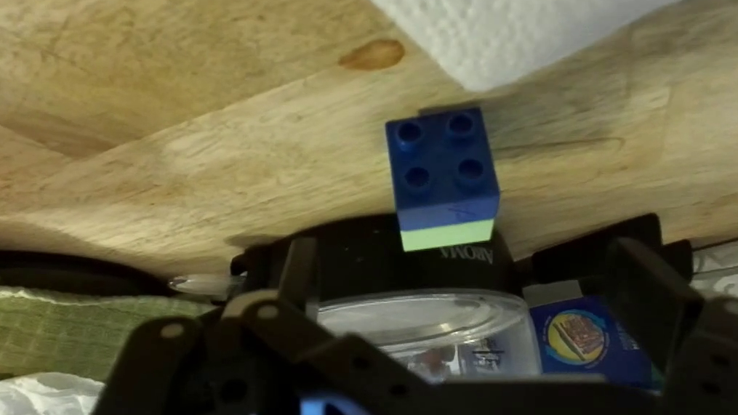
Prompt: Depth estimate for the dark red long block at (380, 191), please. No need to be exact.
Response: I can't tell, because I don't see any dark red long block.

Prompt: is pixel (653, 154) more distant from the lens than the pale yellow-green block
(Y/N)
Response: Y

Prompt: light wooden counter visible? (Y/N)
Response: Y

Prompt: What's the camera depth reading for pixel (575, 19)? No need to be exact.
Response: The depth is 13 centimetres.

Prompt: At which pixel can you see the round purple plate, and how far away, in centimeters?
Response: I can't see the round purple plate here.

